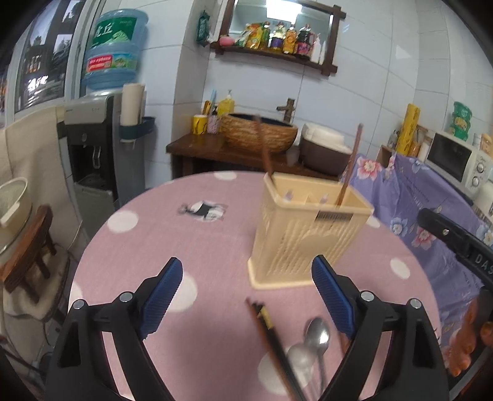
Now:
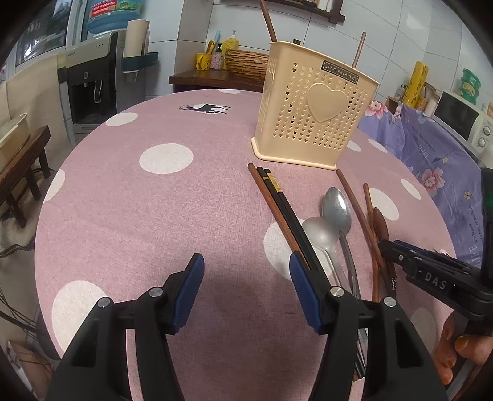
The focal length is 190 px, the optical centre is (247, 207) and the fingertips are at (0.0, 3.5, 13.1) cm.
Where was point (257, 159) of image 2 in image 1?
[253, 289]
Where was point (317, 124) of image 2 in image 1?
[308, 258]
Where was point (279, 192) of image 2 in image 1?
[269, 328]
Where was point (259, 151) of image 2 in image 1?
[255, 279]
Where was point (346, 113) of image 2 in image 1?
[336, 246]
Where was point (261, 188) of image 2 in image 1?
[255, 325]
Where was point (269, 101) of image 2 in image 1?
[264, 245]
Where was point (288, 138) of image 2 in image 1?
[281, 271]
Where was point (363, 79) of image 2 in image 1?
[356, 216]
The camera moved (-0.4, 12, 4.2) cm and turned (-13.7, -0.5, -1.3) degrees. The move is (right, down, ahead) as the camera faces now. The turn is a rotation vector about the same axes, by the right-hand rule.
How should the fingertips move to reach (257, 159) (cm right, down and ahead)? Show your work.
In image 1: (253, 289)
Lens distortion: too large to triangulate
Depth by eye: about 24.7 cm
Right of the camera: about 1.3 cm
Down from the camera: about -6.4 cm
Offset = (right, down, depth) - fingertips = (1.3, -6.4, 24.7) - (0.0, 3.5, 13.1) = (1.3, -9.9, 11.6) cm
Is that point where the fingertips would close? no
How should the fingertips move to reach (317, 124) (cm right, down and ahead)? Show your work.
In image 1: (308, 258)
Lens distortion: too large to triangulate
Depth by eye: about 21.2 cm
Right of the camera: about 9.0 cm
Down from the camera: about -10.5 cm
Offset = (right, down, depth) - fingertips = (9.0, -10.5, 21.2) - (0.0, 3.5, 13.1) = (9.0, -14.0, 8.1) cm
Is that point where the fingertips would close? no
